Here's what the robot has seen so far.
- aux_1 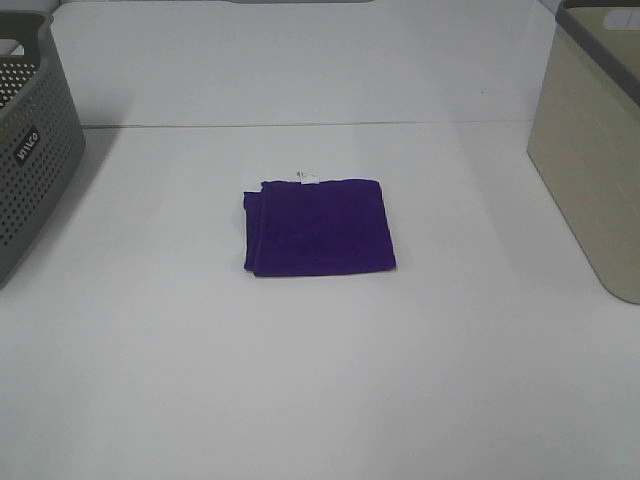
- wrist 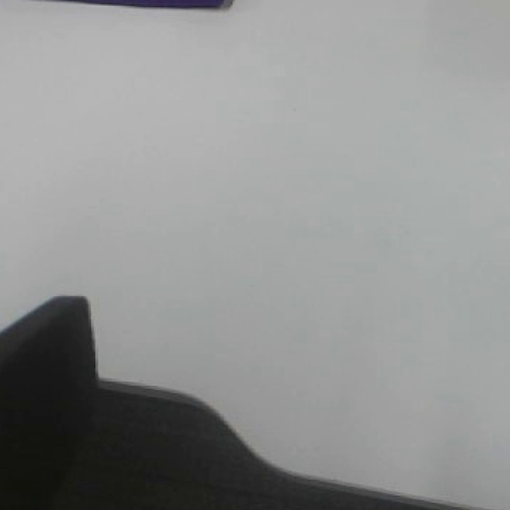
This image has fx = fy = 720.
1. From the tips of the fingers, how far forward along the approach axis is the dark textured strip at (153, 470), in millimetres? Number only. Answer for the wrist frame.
154
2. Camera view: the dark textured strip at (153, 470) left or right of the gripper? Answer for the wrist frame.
left
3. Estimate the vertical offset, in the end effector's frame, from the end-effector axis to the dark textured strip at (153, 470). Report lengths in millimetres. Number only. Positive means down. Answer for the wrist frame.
175
